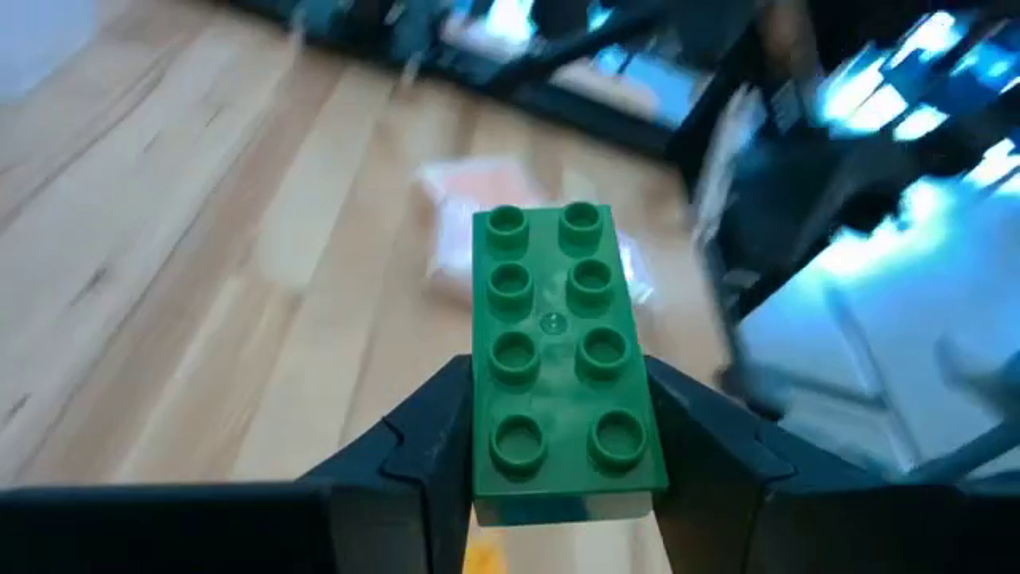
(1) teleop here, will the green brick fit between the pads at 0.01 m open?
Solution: No
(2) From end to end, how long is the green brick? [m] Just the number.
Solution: 0.065
